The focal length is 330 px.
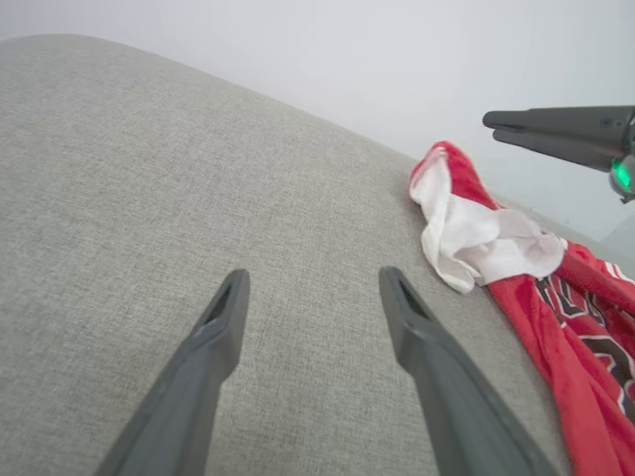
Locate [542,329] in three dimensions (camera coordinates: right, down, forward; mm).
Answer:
(150, 61, 218)

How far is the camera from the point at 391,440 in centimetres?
15.9

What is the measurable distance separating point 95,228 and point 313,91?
1.430ft

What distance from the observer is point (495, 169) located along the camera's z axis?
0.60 meters

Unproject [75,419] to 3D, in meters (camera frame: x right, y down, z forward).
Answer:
(-0.093, 0.070, 0.124)

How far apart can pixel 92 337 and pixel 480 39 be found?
0.58 meters

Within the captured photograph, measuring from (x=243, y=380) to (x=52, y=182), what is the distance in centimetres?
16.0

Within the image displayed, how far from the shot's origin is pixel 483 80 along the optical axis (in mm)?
506

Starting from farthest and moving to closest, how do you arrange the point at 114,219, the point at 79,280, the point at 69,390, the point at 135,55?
the point at 135,55 > the point at 114,219 > the point at 79,280 > the point at 69,390

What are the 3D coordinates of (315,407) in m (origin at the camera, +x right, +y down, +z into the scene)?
(-0.001, 0.080, 0.156)

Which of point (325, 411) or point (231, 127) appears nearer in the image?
point (325, 411)

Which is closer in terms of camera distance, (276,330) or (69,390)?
(69,390)

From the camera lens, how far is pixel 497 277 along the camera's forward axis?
0.23 m

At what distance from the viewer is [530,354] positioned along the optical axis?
0.720 ft

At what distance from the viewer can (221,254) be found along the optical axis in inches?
7.53

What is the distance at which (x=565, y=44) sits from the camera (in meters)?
0.47

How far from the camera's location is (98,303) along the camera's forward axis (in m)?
0.15

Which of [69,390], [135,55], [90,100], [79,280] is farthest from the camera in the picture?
[135,55]

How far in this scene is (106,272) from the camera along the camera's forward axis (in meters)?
0.16

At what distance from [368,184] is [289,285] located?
0.15 metres

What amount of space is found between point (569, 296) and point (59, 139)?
395 mm

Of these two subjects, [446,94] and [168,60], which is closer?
[168,60]
